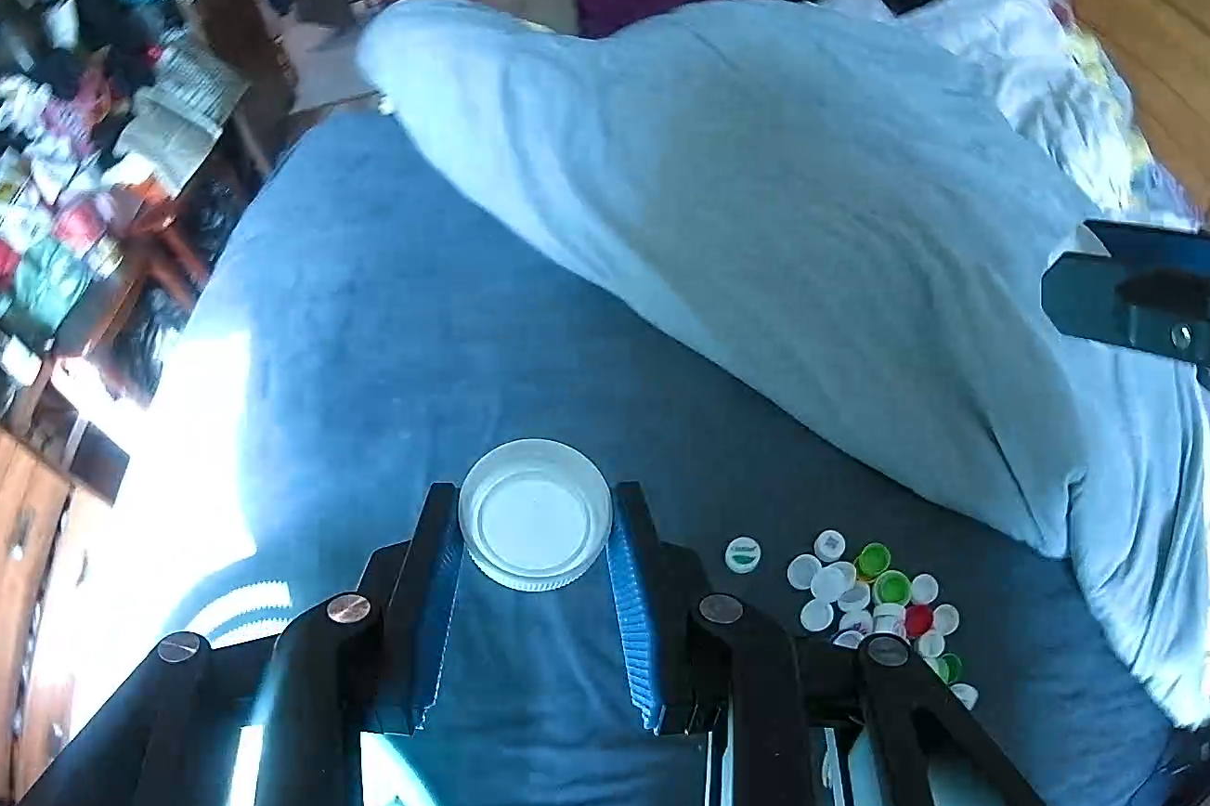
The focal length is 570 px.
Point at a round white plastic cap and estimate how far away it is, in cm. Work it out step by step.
Pixel: (534, 502)
Edge pixels: (460, 515), (611, 515)
Size in the image = 611 - 460 = 151 px
Actual size ~ 3.1 cm
Depth = focal length * actual size / size in the image = 570 * 3.1 / 151 = 11.7 cm
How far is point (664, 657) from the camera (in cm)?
7.4
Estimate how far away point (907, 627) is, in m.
0.370
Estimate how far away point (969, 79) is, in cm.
69.6
